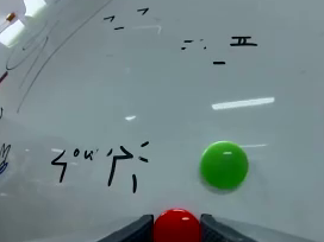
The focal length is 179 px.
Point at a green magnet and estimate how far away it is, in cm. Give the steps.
Location: (224, 165)
Edges: (199, 166), (248, 166)
Apparent size = 248 − 199 = 49 px
True size ≈ 3.0 cm
Distance from the camera = focal length × true size ÷ apparent size = 179 × 3.0 ÷ 49 = 11.0 cm
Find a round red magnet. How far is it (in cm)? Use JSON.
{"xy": [179, 233], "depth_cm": 10.4}
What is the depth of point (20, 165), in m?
0.144
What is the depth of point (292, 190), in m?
0.099
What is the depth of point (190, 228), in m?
0.104
